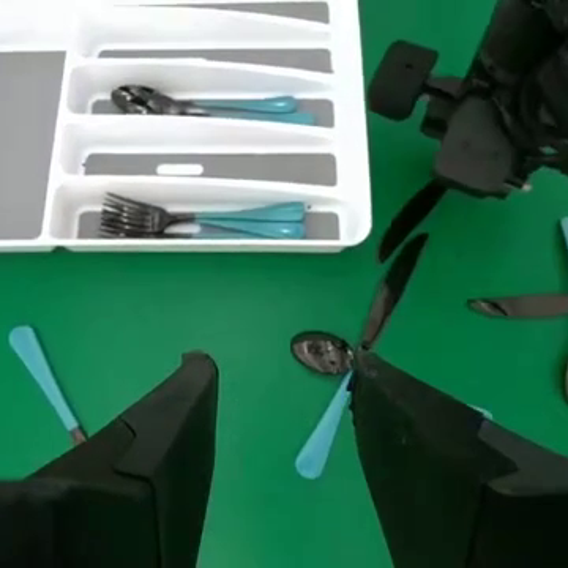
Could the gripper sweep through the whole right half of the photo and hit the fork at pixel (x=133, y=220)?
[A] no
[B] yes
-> A
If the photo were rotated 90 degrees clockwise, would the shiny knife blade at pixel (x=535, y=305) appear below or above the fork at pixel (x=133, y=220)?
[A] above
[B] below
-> B
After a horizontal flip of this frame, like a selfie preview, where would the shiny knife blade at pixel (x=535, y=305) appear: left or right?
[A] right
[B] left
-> B
